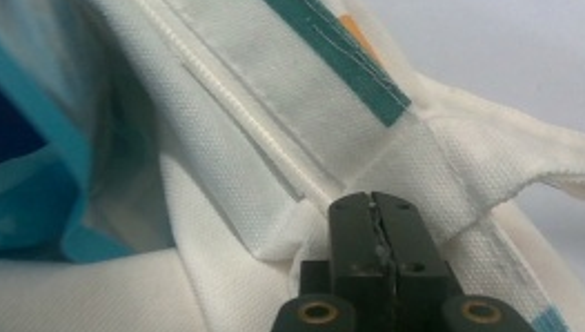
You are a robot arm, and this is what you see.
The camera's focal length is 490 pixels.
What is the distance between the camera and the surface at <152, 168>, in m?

I'd say 0.148m.

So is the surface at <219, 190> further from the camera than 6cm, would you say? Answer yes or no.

yes

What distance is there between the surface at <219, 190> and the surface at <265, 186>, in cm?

Just about 1.3cm.

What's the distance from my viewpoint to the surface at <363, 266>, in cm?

It's 7.9cm away.

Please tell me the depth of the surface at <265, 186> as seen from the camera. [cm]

The camera is 11.8cm from the surface at <265, 186>.

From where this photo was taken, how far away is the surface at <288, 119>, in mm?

113mm or so.

